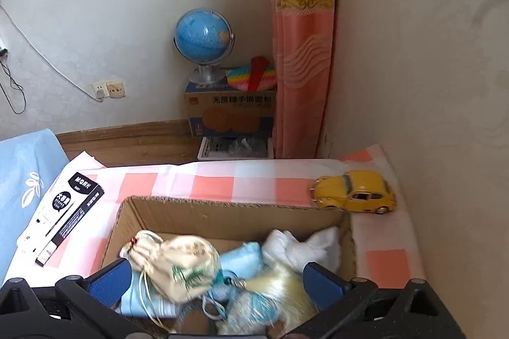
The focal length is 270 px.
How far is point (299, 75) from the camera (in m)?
0.631
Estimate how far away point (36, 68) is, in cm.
101.6
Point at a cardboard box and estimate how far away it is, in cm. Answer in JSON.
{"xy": [218, 109], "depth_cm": 93.9}
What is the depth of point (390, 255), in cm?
26.7
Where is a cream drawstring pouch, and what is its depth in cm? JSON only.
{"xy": [182, 267], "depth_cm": 21.7}
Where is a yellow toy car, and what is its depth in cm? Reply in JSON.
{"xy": [359, 190], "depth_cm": 28.9}
